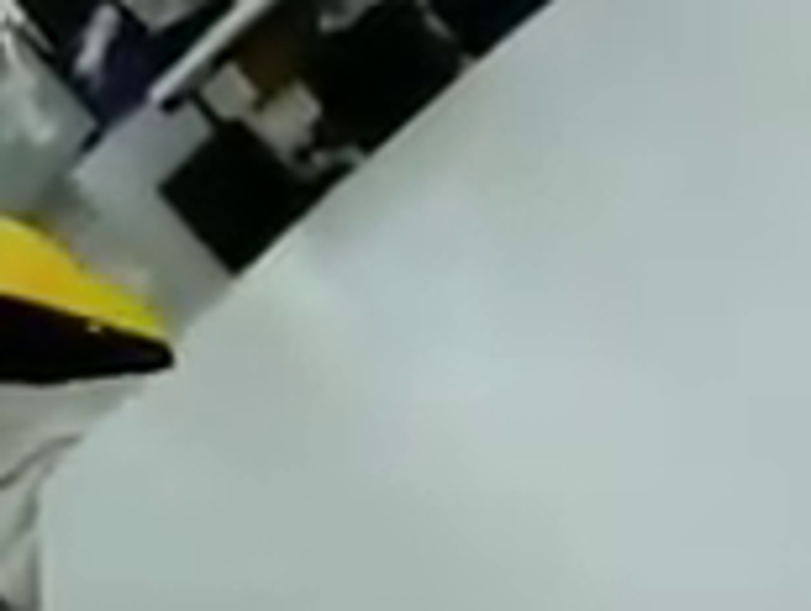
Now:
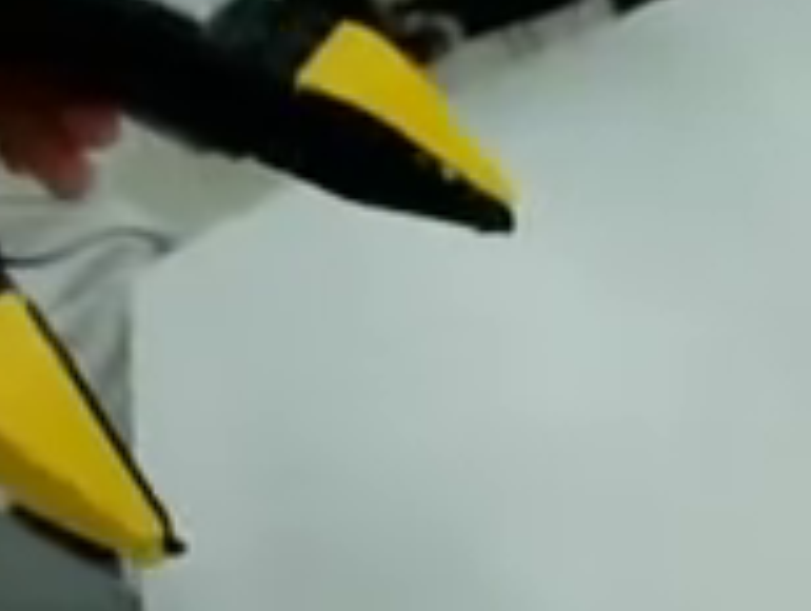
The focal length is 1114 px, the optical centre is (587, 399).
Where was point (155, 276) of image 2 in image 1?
[49, 483]
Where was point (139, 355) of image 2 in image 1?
[44, 562]
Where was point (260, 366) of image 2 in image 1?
[135, 546]
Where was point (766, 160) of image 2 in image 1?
[571, 191]
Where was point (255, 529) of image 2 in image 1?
out of view
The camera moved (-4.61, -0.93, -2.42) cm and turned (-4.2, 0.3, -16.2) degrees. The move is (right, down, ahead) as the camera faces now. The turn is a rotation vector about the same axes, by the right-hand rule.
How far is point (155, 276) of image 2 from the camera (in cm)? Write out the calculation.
In image 1: (49, 483)
Lens distortion: too large to triangulate
Estimated depth ≈ 50.8 cm
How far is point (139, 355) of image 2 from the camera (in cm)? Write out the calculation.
In image 1: (44, 562)
Lens distortion: too large to triangulate
Estimated depth ≈ 43.5 cm
